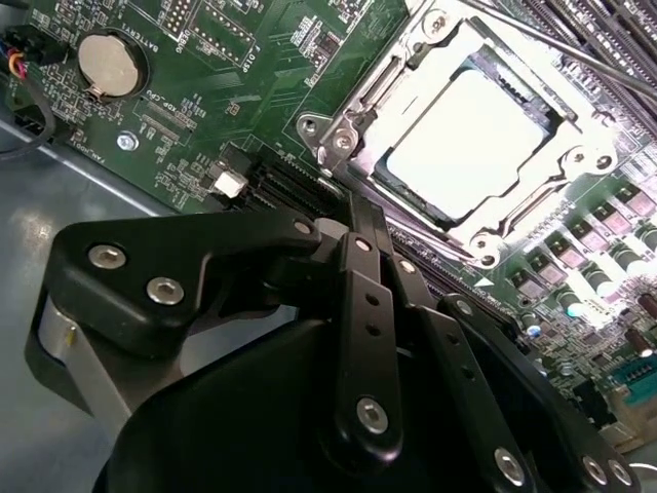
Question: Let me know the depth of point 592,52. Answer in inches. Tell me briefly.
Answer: Measured from the camera, point 592,52 is 5.1 inches away.

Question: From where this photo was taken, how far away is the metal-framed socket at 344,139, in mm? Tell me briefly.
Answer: Measured from the camera, the metal-framed socket at 344,139 is 146 millimetres away.

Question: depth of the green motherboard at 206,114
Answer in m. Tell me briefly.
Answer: The distance from the camera to the green motherboard at 206,114 is 0.149 metres.

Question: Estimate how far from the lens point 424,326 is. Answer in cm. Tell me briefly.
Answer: Looking through the camera, point 424,326 is about 9.8 centimetres away.

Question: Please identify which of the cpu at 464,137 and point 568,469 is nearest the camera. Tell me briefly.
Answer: From the camera's viewpoint, the closer of the cpu at 464,137 and point 568,469 is point 568,469.

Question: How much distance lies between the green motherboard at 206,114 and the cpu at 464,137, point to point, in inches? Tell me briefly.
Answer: The distance separating the green motherboard at 206,114 and the cpu at 464,137 is roughly 3.7 inches.

